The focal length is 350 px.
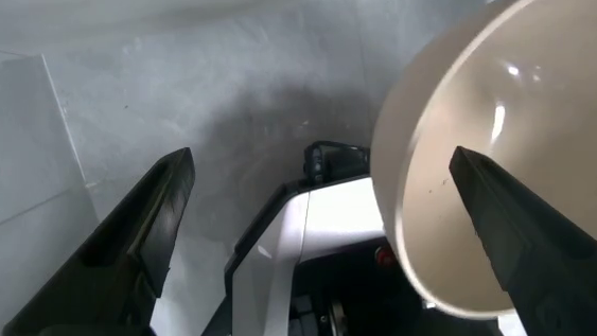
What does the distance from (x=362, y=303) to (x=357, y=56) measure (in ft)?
1.420

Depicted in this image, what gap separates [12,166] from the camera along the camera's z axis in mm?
472

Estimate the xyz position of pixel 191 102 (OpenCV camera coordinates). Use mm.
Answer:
(-193, -119, 629)

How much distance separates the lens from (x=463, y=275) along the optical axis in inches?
6.57

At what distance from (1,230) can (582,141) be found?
586 mm

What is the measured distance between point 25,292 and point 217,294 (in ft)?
1.162

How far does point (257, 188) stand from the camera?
68.4 cm

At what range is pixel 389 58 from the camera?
25.87 inches

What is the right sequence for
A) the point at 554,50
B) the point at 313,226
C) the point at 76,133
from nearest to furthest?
the point at 554,50
the point at 313,226
the point at 76,133

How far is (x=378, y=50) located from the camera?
65.1 centimetres

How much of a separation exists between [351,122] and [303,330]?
1.255ft

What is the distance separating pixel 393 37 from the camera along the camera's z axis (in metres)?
0.649

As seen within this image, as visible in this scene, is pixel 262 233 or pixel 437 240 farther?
pixel 262 233

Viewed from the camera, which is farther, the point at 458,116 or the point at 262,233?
the point at 262,233

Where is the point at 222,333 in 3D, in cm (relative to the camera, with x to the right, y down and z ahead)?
(-11.2, 24.3, 50.3)

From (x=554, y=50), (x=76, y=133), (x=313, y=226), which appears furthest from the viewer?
(x=76, y=133)

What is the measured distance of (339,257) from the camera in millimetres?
469

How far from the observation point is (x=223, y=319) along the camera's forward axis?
0.501 metres

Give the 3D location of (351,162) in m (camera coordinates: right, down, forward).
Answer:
(0.071, -0.007, 0.463)

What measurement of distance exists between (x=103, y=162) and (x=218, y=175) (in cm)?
21.0

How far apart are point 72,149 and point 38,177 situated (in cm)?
11.2

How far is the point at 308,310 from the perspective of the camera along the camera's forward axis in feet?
1.689
